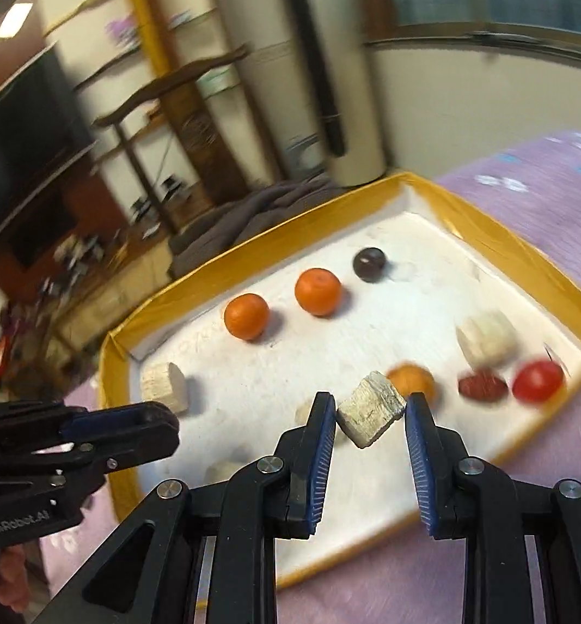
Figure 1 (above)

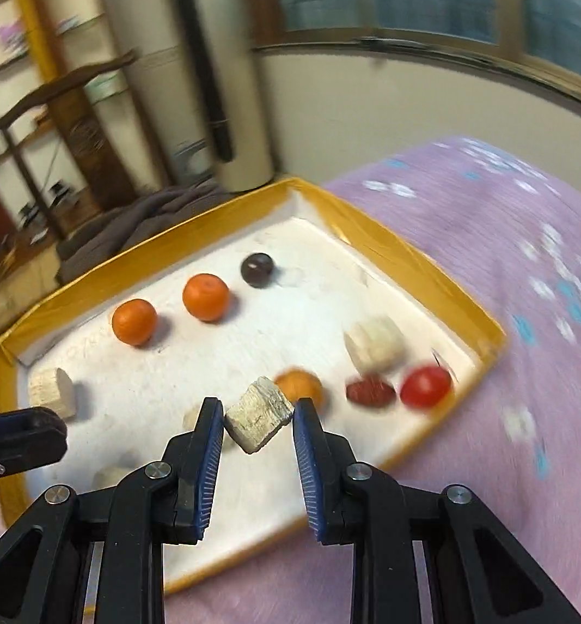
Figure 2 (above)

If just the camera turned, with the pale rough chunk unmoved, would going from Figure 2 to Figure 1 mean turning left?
yes
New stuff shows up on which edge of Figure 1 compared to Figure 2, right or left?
left
